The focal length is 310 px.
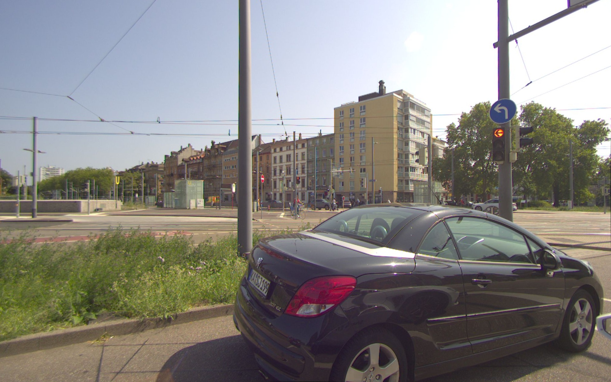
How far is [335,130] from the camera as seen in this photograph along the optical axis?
74975 mm

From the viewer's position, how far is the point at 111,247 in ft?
19.7

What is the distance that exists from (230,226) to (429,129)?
81066mm

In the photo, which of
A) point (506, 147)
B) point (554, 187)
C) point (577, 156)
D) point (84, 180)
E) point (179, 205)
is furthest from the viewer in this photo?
point (554, 187)

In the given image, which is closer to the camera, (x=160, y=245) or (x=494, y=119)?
(x=160, y=245)

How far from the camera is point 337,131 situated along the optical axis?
7470 centimetres

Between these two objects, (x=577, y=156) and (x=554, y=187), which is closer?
(x=577, y=156)

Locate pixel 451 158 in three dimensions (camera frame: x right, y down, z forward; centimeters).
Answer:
(2856, -671, 6235)

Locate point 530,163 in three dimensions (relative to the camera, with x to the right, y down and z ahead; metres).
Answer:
(43.03, -5.46, 60.41)

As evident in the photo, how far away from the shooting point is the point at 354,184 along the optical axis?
234 feet

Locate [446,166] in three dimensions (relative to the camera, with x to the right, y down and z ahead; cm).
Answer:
(2818, -515, 6371)

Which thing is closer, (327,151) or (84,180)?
(84,180)

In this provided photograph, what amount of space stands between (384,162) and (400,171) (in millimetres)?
4991

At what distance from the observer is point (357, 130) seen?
232 ft

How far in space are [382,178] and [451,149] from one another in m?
14.8

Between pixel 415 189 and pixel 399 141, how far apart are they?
69.1 ft

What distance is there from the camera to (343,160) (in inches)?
2890

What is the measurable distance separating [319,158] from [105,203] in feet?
160

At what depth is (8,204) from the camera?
115ft

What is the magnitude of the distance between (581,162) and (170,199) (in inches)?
2992

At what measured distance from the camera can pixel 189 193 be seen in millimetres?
46555

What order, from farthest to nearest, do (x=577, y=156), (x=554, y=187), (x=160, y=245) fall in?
(x=554, y=187) > (x=577, y=156) > (x=160, y=245)

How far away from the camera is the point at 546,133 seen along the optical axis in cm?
5689
